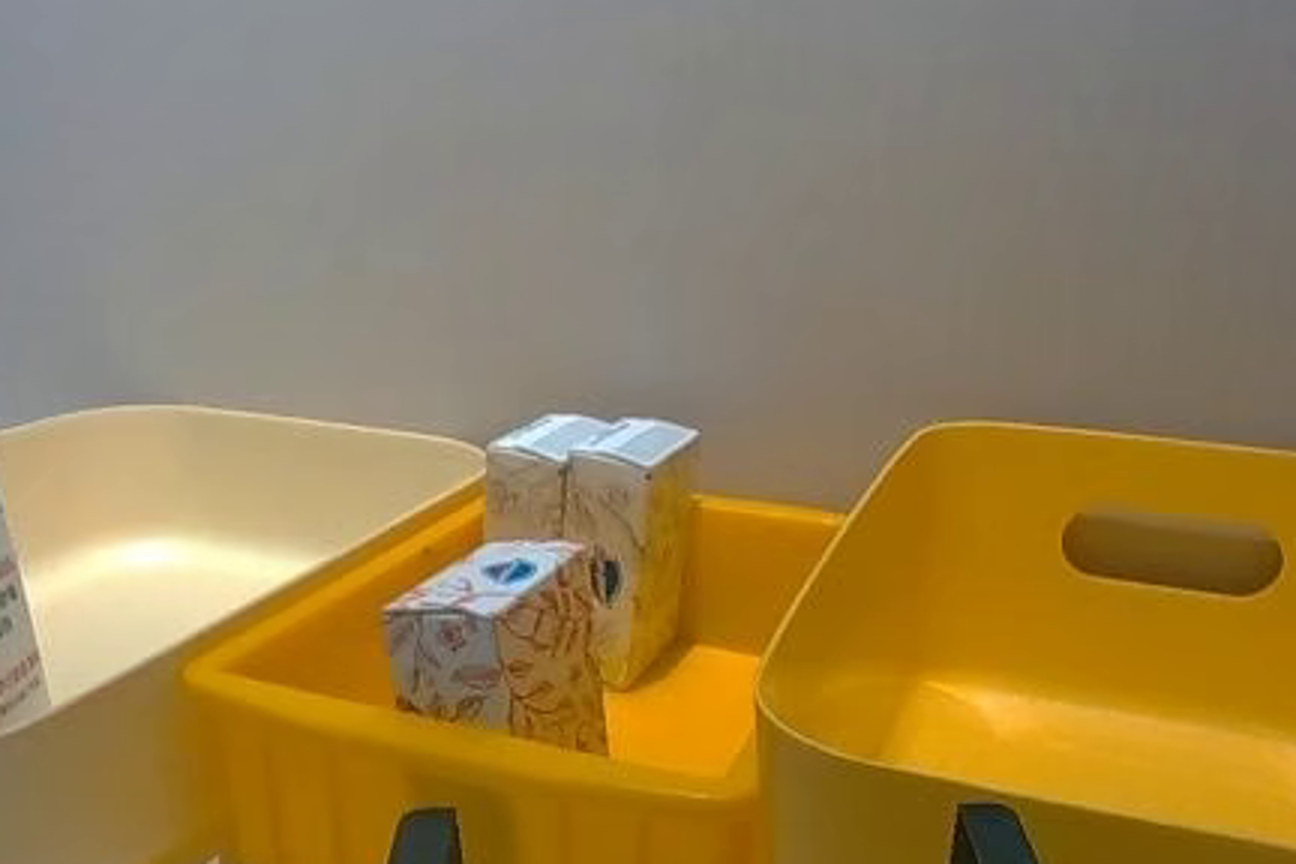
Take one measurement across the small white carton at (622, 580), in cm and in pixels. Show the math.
True span ≈ 10.9 cm
Opposite edges: (614, 685), (636, 421)
Apparent span = √((636 - 614)² + (685 - 421)²) = 265 px
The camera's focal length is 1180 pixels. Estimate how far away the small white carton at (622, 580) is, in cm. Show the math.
Distance = focal length × true span / apparent span = 1180 × 10.9 / 265 = 48.5 cm
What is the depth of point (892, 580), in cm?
43.4
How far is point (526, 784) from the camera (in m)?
0.308
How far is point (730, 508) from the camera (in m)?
0.514
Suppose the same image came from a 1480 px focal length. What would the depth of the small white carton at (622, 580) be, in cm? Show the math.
Distance = focal length × true span / apparent span = 1480 × 10.9 / 265 = 60.9 cm
